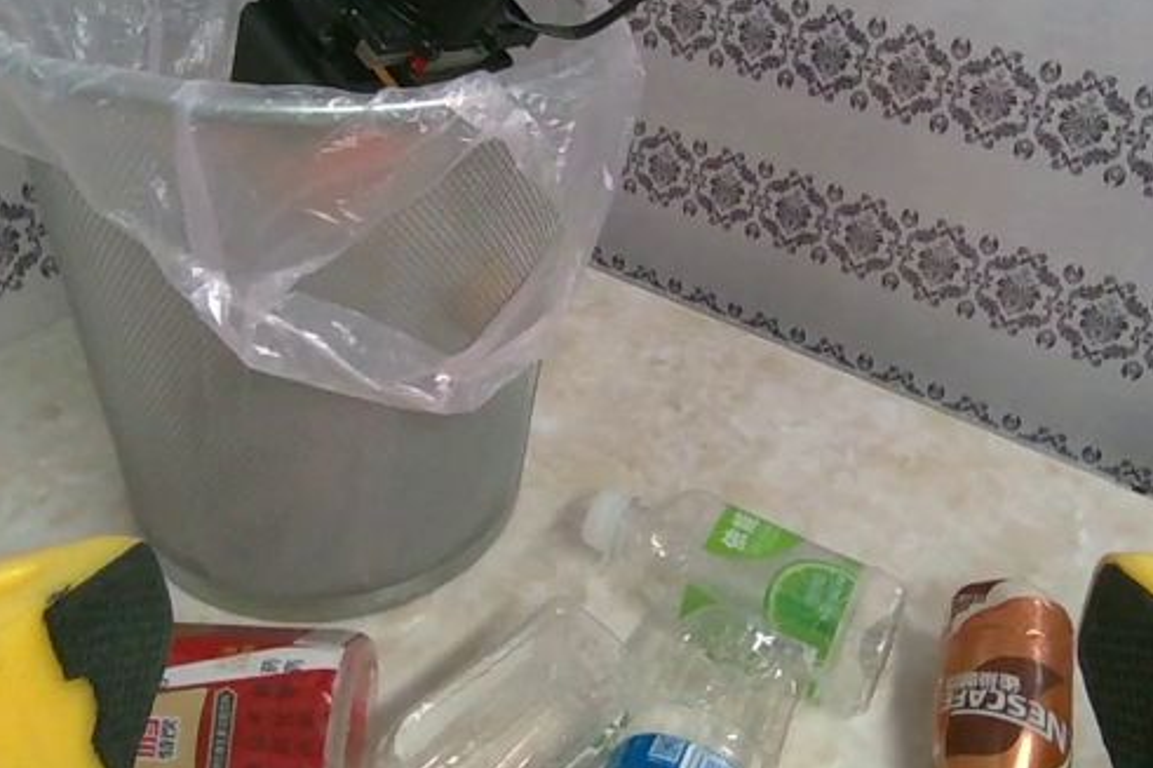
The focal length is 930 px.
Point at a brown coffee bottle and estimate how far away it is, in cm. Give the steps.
Position in the image: (1001, 682)
Edges: (941, 693), (1072, 696)
Span in the image = sqrt((1072 - 941)^2 + (696 - 693)^2) = 131 px
Actual span ≈ 5.5 cm
Depth = focal length * actual span / span in the image = 930 * 5.5 / 131 = 39.0 cm
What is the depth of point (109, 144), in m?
0.297
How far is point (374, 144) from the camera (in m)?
0.304
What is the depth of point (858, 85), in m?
0.678
